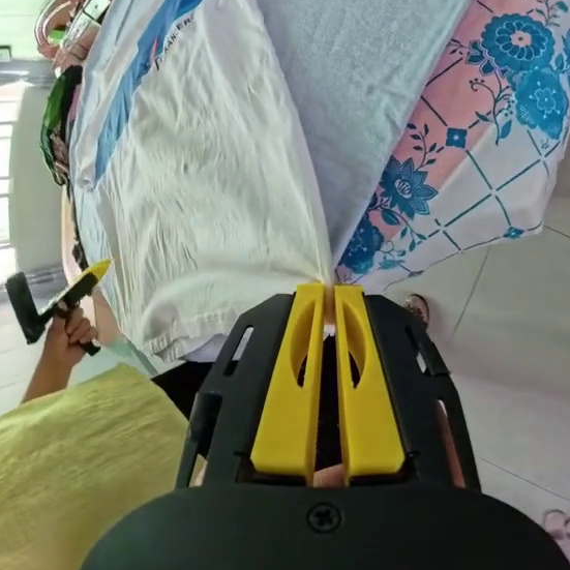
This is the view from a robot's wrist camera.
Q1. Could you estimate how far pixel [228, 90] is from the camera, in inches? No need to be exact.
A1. Approx. 12 inches

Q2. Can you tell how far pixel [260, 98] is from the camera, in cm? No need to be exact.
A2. Approx. 28 centimetres

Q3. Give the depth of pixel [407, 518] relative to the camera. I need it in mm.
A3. Approx. 39 millimetres

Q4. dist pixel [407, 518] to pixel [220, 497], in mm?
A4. Approx. 36 millimetres

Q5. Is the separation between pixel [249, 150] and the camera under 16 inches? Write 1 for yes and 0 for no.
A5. 1

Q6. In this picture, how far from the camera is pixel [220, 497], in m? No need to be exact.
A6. Approx. 0.05 metres

